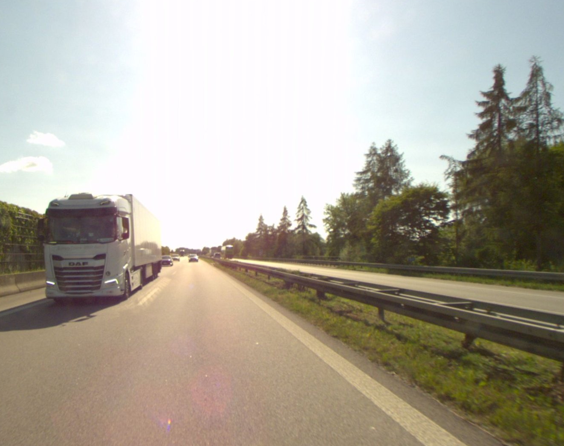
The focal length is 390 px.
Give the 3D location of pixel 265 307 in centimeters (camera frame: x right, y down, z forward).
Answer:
(-66, 277, 1272)

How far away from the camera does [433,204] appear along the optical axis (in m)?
35.7

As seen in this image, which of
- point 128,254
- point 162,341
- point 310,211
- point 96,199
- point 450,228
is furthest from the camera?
point 310,211

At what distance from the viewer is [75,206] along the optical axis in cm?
1139

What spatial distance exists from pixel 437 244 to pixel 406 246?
7.39 feet

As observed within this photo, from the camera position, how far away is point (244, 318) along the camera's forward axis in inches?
417

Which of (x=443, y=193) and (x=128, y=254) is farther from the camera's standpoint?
(x=443, y=193)

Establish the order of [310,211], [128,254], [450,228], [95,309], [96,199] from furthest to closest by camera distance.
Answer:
[310,211]
[450,228]
[128,254]
[96,199]
[95,309]

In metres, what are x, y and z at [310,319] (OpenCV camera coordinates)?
(0.62, 2.48, 10.13)

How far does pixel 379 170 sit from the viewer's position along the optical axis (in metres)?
44.6

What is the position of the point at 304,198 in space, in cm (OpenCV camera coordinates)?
(304, -430, 7486)

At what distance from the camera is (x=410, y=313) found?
7.88 meters

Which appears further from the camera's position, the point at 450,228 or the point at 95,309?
the point at 450,228

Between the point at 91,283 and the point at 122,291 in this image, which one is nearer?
the point at 91,283

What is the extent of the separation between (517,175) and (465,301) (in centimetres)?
1269

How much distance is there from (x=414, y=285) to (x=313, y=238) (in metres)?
48.1

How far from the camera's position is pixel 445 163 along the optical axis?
34.4 meters

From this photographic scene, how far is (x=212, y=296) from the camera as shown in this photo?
15.8 m

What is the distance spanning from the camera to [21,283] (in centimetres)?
1561

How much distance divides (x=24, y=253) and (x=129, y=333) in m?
17.2

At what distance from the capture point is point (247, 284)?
2072 cm

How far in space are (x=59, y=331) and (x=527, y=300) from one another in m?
18.9

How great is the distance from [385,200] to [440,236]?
9631mm
